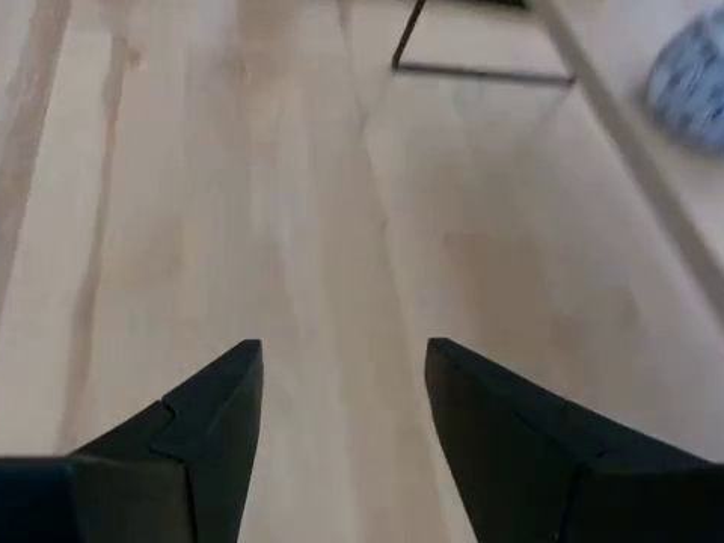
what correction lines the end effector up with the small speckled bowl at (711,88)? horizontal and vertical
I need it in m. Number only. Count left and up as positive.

(-0.157, 0.058)

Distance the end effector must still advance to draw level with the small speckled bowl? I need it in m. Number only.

0.114

